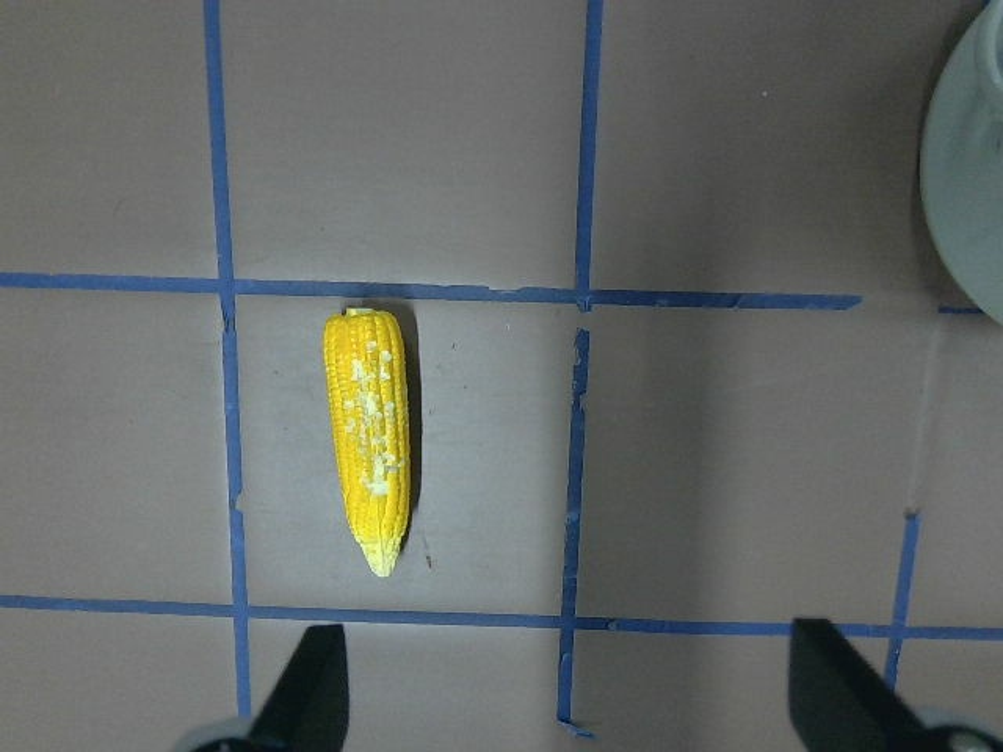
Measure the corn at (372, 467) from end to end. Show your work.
True size ≈ 18.2 cm
Endpoints: (360, 310), (382, 577)
Apparent size = sqrt((382 - 360)^2 + (577 - 310)^2) = 268 px
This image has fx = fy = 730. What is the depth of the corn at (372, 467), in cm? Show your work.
Depth = focal length * true size / apparent size = 730 * 18.2 / 268 = 49.6 cm
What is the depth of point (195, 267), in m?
0.483
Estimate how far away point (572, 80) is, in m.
0.456
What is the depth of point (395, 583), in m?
0.526
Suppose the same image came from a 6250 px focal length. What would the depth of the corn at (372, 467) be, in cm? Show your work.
Depth = focal length * true size / apparent size = 6250 * 18.2 / 268 = 424.4 cm
